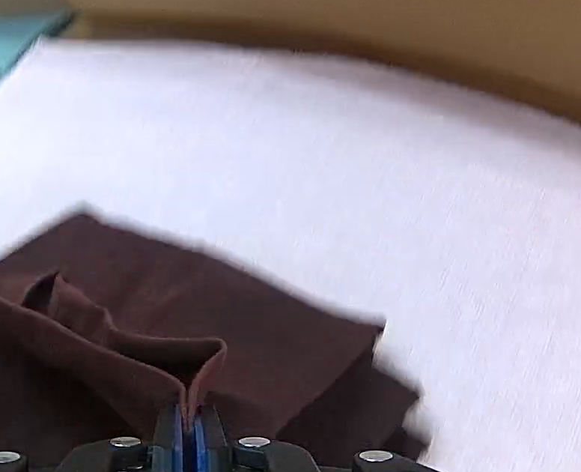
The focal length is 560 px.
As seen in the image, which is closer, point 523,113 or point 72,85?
point 523,113

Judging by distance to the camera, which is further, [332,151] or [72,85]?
[72,85]

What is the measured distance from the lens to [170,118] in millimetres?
425

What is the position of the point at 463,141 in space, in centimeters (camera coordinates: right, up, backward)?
(11.2, 6.1, -34.3)

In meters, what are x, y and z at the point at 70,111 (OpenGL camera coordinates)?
(-0.197, 0.118, -0.477)

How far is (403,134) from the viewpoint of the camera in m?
0.358

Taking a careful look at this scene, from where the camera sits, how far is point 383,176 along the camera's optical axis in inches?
13.38

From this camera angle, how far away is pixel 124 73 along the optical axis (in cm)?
48.9

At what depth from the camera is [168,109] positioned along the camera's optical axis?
1.417ft

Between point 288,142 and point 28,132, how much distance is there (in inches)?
10.32

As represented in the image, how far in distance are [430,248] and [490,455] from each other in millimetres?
117

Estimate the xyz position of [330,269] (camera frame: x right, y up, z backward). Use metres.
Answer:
(0.022, -0.018, -0.308)

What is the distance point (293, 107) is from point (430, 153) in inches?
4.28

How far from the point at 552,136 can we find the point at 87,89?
15.76 inches

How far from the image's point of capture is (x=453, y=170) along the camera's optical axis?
331 mm

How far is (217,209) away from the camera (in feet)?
1.161

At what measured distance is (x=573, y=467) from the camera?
213mm

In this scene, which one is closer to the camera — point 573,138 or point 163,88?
point 573,138

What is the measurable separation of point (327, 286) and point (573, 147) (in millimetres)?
184

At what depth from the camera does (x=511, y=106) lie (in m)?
0.352

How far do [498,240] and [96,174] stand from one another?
290 mm
